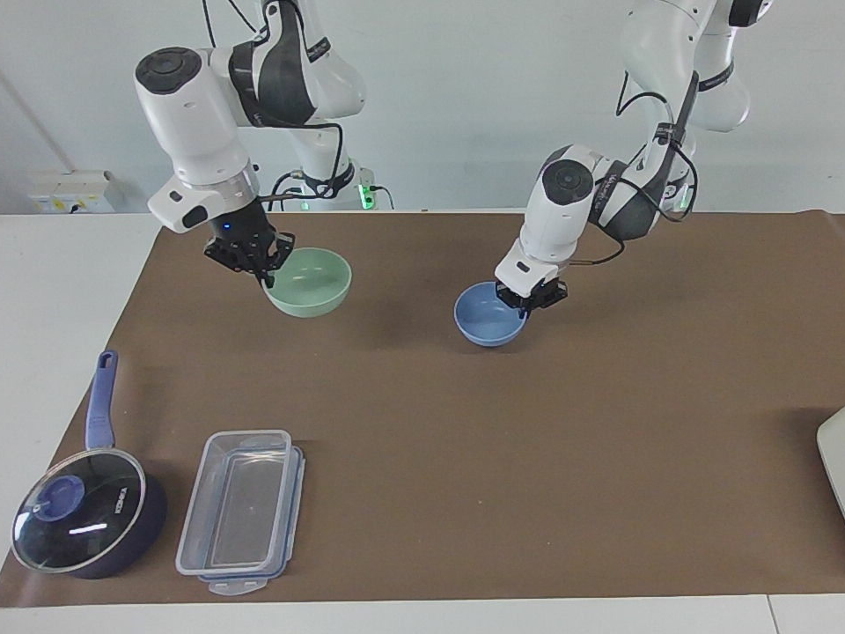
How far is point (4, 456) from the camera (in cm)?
89.2
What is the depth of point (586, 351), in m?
1.039
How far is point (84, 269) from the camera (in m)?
1.127
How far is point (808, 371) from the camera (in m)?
1.019
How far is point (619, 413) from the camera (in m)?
0.963
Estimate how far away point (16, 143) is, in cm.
174.1
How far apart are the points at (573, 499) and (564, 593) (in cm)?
14.0
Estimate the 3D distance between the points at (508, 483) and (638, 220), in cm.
46.4
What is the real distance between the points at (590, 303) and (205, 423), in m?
0.746
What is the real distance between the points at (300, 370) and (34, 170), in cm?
156.9
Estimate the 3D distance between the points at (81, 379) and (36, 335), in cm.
15.6
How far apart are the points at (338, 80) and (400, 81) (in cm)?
61.1
